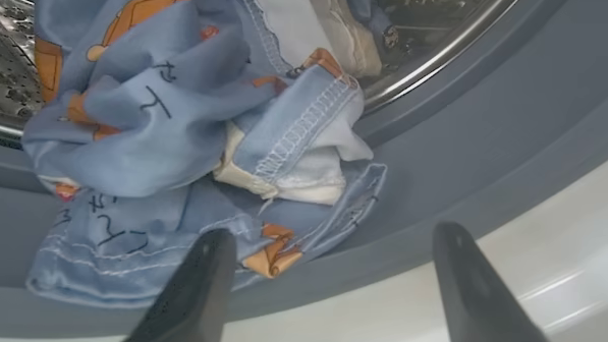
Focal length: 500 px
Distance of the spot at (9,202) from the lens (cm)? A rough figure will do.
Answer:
18 cm
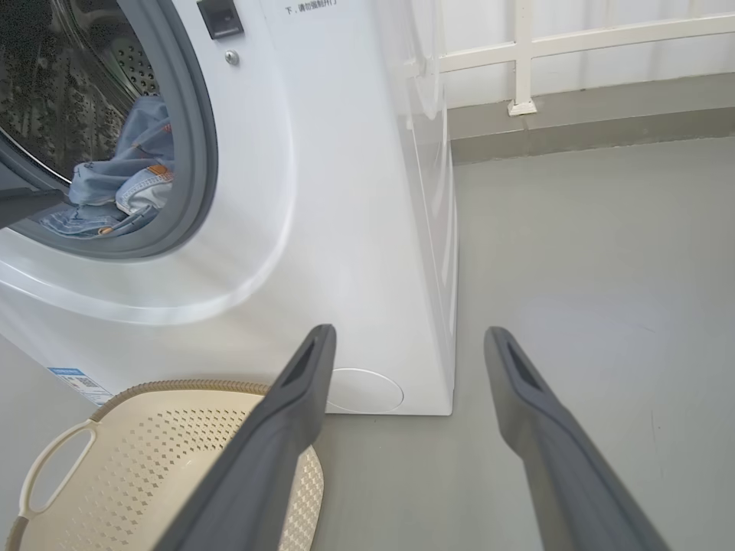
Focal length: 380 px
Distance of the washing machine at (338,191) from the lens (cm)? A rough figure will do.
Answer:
26 cm
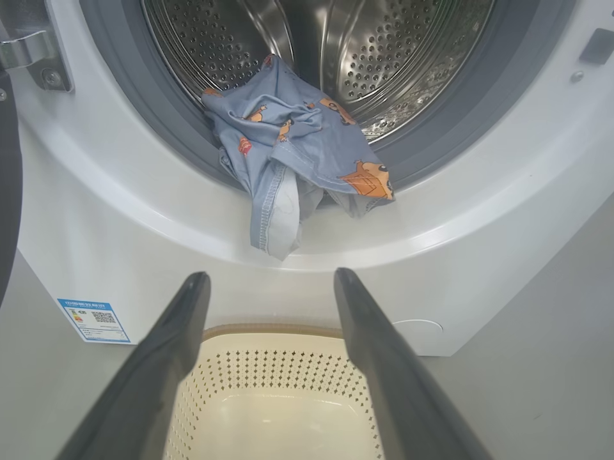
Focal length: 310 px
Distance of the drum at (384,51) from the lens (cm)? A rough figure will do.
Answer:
55 cm
